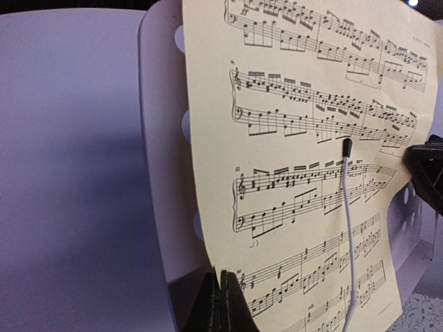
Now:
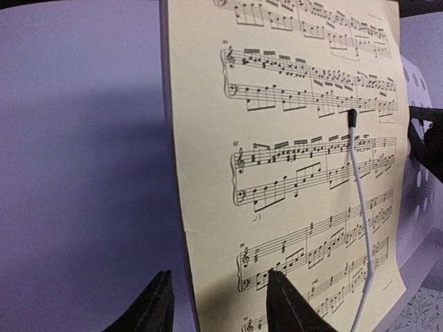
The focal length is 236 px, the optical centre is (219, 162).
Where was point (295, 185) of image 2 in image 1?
[293, 211]
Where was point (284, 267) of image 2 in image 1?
[280, 293]
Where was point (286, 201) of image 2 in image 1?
[283, 227]
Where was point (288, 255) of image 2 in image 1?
[284, 281]
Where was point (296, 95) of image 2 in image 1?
[297, 120]
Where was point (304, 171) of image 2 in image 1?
[301, 197]
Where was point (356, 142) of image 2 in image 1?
[349, 167]
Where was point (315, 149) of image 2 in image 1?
[312, 174]
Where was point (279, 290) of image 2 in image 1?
on the gripper
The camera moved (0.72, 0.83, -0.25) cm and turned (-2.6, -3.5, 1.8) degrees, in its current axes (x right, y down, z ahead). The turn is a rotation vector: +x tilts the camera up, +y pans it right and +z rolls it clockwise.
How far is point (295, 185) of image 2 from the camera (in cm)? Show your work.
Match in image 1: (293, 211)
Lens distortion: small
Corrected for the turn = (293, 211) rotated by (2.6, 3.5, -1.8) degrees = (310, 198)
Shift in x = 310 - 295 = 15 px
Pixels from centre = 310 - 219 = 91 px
Depth = (focal length · move right - pixels from centre · move ahead) / shift = (236 · 0.72 - 91 · (-0.25)) / 15 = (169.92 - (-22.75)) / 15 = 192.67 / 15 = 12.8 cm
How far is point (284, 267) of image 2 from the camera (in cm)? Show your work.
Match in image 1: (280, 293)
Lens distortion: too large to triangulate
Depth ≈ 12.7 cm
